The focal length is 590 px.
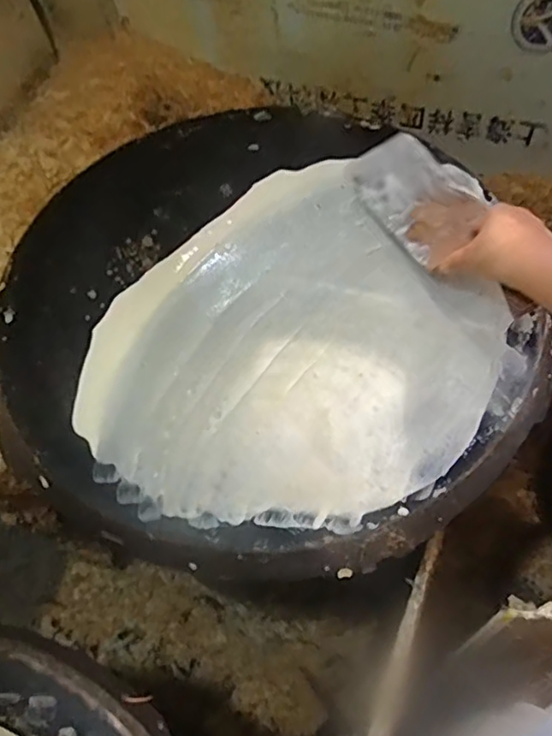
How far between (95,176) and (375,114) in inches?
20.10

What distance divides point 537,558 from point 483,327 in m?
0.567

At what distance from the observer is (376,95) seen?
1.025 m

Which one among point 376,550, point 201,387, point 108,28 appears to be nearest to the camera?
point 376,550

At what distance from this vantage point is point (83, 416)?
24.22 inches

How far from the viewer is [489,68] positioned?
0.955 meters

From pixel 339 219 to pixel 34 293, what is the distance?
1.172ft

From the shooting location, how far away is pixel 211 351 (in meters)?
0.637

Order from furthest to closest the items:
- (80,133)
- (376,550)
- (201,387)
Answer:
1. (80,133)
2. (201,387)
3. (376,550)

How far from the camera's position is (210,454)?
0.581m

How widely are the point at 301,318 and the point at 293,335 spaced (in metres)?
0.024

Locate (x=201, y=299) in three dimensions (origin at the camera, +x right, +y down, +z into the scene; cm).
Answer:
(-8.0, -7.3, 67.1)

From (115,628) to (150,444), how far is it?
728mm

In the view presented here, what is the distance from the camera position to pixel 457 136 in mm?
1049

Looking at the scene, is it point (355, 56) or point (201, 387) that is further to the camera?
point (355, 56)

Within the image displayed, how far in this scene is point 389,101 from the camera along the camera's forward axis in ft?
3.367

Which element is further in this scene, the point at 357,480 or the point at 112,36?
the point at 112,36

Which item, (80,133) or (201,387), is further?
(80,133)

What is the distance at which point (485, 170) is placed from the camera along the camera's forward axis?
3.546 ft

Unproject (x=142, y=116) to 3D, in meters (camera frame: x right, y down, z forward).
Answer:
(-0.197, -0.373, 0.954)

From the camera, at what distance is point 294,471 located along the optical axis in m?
0.570

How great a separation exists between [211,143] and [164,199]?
0.389 ft

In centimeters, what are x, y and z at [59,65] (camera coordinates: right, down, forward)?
(-34.2, -48.0, 103.9)
